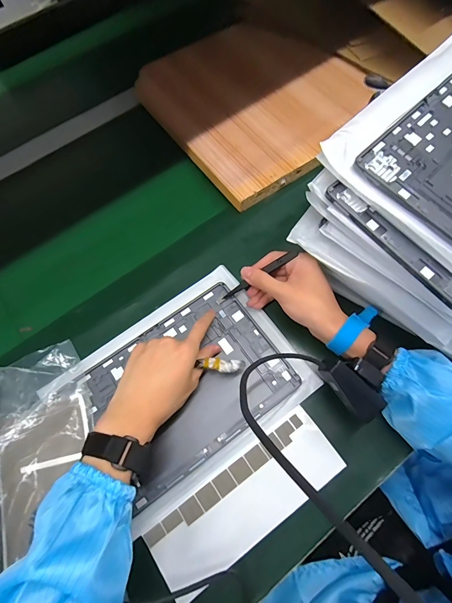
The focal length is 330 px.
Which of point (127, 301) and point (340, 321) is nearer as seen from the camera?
point (340, 321)

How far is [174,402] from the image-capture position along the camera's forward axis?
34.0 centimetres

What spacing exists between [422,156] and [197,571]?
0.482 metres

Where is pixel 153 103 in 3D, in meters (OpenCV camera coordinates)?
(-0.126, -0.345, 0.572)

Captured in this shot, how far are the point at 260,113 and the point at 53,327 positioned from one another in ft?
1.506

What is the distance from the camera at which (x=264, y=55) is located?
59.2cm

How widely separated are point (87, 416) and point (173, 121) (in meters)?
0.469

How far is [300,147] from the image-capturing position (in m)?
0.500

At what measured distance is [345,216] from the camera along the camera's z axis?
0.324m

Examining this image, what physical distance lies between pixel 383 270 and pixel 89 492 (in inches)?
13.35

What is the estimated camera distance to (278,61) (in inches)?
22.89

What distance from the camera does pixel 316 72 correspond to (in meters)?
0.569

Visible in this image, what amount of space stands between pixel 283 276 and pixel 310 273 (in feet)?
0.135

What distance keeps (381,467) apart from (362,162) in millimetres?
327

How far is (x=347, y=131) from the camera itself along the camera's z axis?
330mm

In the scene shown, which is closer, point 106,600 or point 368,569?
point 106,600

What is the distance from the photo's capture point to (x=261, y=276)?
1.283 ft

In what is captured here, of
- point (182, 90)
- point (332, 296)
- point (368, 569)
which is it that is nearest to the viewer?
point (332, 296)

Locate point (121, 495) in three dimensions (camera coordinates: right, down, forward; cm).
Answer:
(-8.7, 16.1, 27.3)

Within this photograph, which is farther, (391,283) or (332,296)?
(332,296)

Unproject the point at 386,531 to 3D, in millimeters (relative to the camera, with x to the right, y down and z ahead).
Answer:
(215, 309, 439)

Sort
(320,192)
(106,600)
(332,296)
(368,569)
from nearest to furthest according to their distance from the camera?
(106,600) → (320,192) → (332,296) → (368,569)

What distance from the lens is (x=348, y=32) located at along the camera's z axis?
1.892ft
